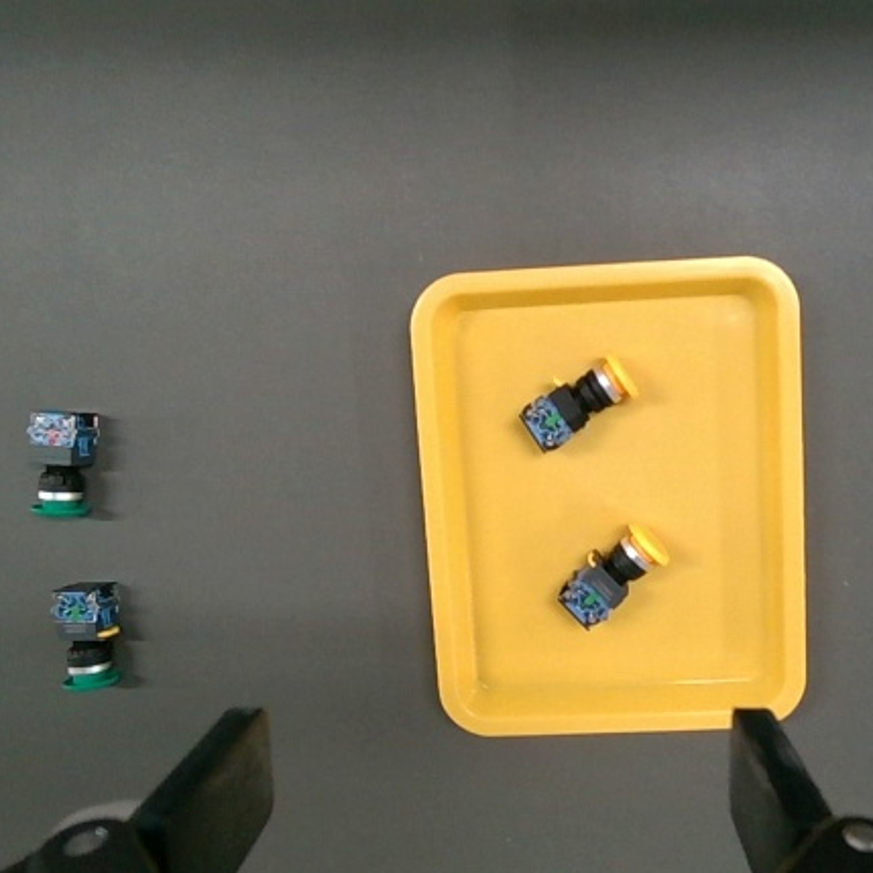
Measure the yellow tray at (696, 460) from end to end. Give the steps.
True span ≈ 33.3 cm
Edges: (601, 264), (626, 730)
Span in pixels = √((626 - 601)² + (730 - 264)²) = 467 px
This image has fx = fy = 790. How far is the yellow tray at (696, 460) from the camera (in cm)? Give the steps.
Depth = focal length · true span / span in pixels = 790 · 33.3 / 467 = 56.3 cm
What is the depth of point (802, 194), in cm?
55.0
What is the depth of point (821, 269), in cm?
55.6
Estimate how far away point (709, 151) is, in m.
0.551
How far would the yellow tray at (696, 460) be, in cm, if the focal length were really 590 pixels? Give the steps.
Depth = focal length · true span / span in pixels = 590 · 33.3 / 467 = 42.1 cm
